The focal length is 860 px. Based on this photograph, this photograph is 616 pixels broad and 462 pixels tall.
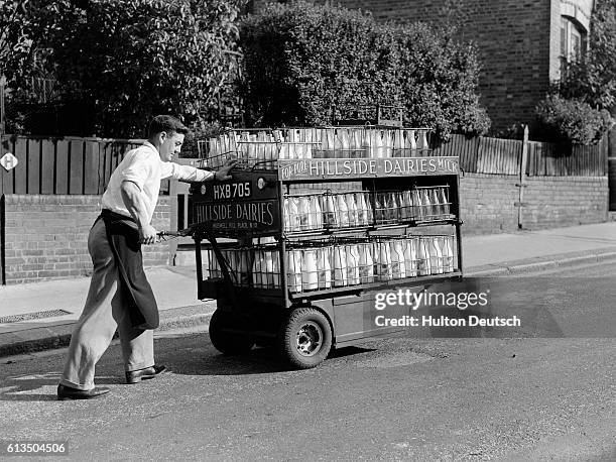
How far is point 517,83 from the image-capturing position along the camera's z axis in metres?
20.2

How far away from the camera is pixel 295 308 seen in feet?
22.9

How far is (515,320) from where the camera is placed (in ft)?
29.0

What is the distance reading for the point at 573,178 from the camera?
19.4m

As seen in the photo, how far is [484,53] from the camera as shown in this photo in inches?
806

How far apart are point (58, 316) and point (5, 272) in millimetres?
2090

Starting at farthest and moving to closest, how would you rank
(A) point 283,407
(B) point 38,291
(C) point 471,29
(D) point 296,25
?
1. (C) point 471,29
2. (D) point 296,25
3. (B) point 38,291
4. (A) point 283,407

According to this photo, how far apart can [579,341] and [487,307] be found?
1.93m

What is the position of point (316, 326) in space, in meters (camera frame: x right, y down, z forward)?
(0.07, 0.77, 7.02)

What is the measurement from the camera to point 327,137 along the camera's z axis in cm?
725

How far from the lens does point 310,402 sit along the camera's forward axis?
6.04 m

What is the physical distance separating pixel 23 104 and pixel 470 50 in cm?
879

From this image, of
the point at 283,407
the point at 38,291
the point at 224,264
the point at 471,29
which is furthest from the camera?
the point at 471,29

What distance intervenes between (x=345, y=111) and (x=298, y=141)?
725cm

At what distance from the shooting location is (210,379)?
6.76 meters

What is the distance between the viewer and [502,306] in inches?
384

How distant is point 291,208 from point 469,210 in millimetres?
10652

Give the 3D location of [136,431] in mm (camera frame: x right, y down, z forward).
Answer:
(-1080, 1261, 5445)

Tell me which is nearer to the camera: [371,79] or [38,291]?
[38,291]

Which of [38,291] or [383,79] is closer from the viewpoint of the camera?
[38,291]

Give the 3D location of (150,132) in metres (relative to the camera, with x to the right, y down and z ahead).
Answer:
(-1.20, -0.75, 6.60)

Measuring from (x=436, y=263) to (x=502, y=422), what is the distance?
90.7 inches

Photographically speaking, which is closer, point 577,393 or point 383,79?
point 577,393
